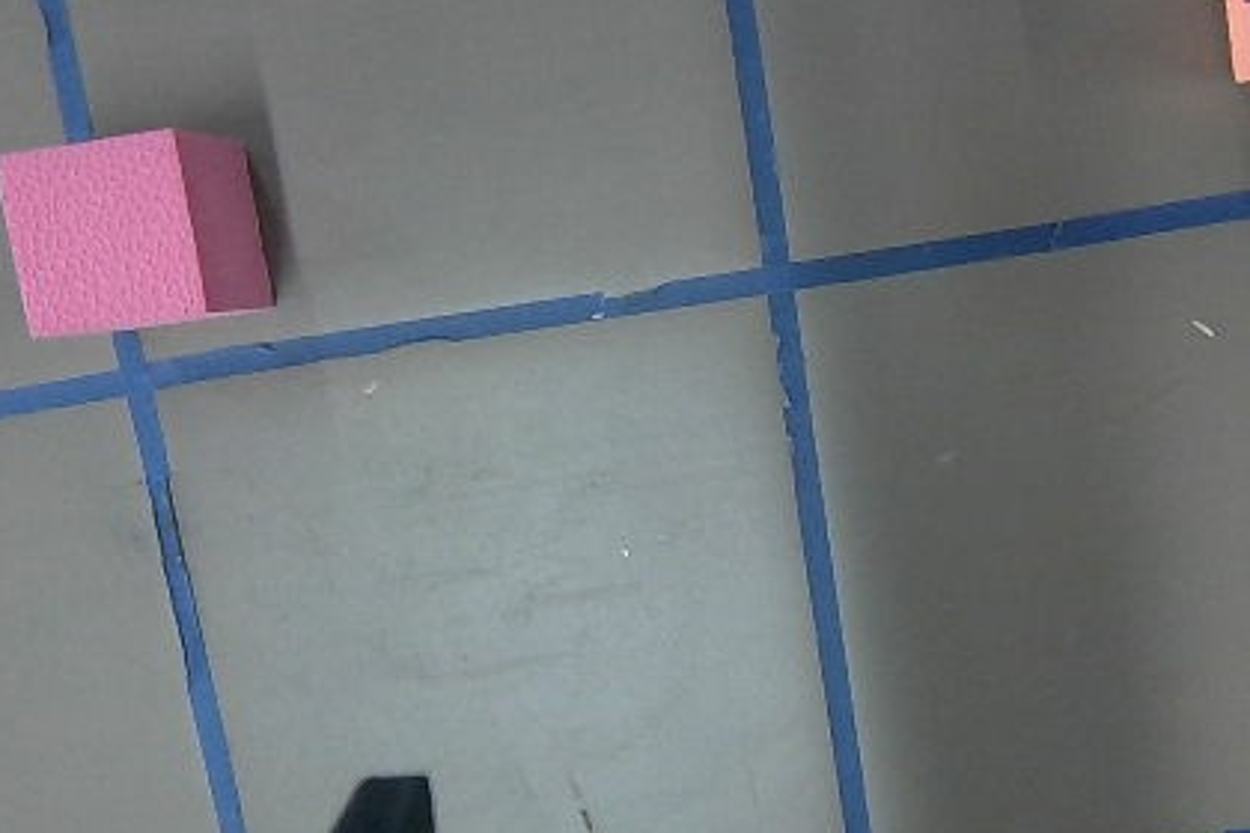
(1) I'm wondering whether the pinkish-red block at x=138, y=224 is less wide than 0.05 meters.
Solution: Nope.
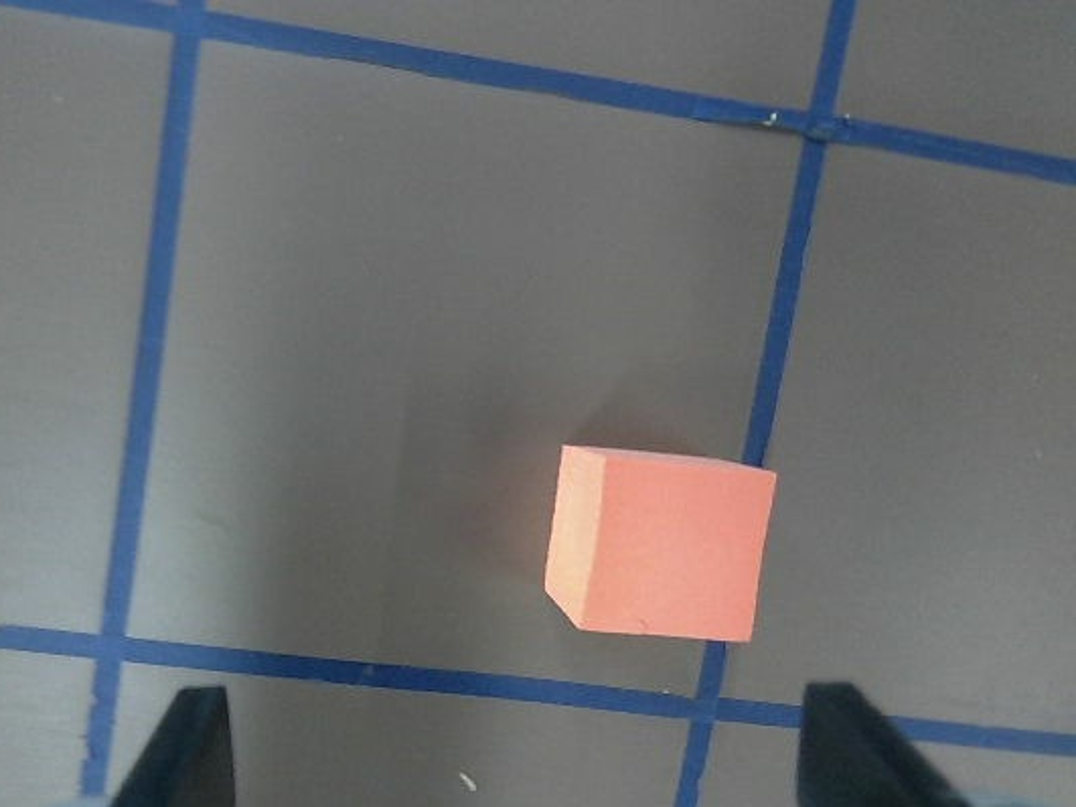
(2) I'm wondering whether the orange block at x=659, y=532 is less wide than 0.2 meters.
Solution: Yep.
